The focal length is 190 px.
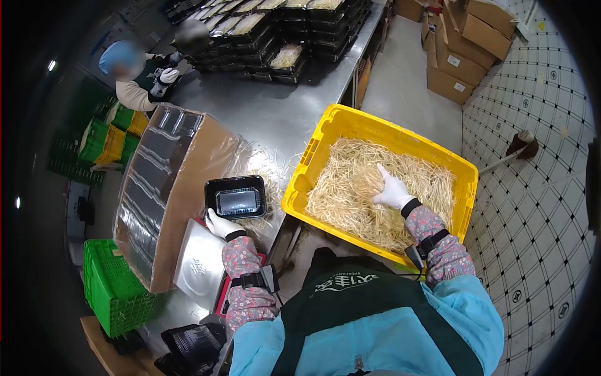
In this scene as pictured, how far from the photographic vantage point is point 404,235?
0.598 meters

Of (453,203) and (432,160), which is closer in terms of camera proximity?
(453,203)

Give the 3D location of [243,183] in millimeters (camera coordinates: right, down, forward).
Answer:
(-207, -7, 596)

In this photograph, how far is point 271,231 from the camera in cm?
63.6

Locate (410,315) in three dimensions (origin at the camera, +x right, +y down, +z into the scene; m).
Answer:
(0.149, 0.189, 0.204)

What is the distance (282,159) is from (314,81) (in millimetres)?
374

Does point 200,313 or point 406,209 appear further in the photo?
point 200,313

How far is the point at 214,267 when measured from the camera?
542 mm

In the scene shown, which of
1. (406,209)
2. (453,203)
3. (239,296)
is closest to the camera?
(239,296)

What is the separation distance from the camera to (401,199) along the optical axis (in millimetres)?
468

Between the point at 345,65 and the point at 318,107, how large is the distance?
26.6cm

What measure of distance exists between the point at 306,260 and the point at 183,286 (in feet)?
3.018

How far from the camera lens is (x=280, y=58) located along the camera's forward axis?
0.652 meters

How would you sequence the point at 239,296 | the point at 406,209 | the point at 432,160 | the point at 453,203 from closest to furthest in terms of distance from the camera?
1. the point at 239,296
2. the point at 406,209
3. the point at 453,203
4. the point at 432,160

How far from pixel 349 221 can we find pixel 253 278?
0.383 metres

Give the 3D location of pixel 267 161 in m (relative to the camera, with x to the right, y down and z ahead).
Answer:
(-0.148, -0.091, 0.698)

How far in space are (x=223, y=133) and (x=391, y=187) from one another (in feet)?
1.928

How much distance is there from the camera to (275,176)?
67.7cm

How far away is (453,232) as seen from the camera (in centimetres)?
48.4

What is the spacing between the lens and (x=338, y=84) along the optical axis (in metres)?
0.721

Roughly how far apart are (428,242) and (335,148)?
1.711 feet

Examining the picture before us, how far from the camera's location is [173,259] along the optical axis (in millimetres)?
559
